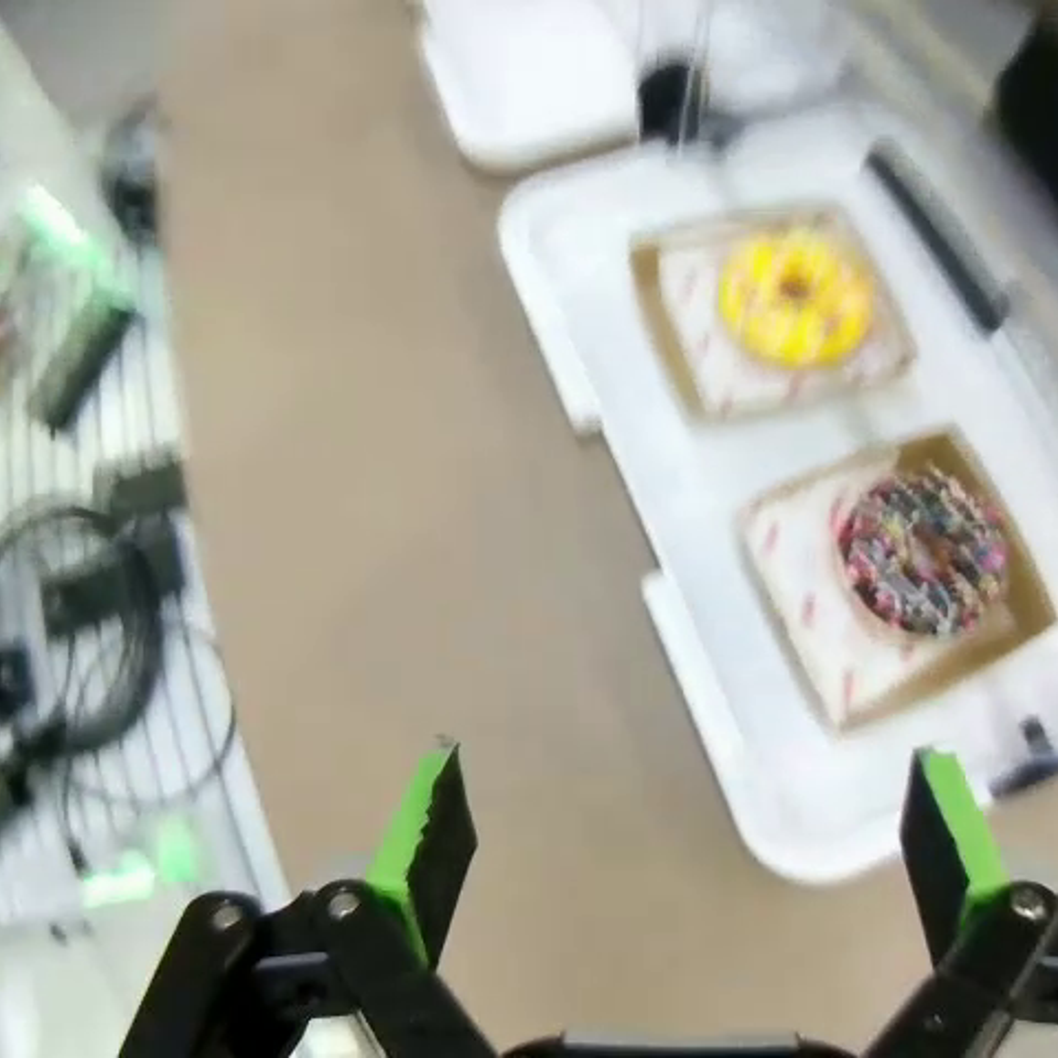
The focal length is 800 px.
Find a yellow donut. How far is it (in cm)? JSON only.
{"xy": [796, 296], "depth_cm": 45.6}
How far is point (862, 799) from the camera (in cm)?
39.7
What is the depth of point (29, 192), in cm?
58.2
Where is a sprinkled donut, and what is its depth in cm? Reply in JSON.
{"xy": [924, 556], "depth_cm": 40.6}
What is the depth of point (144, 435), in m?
0.613
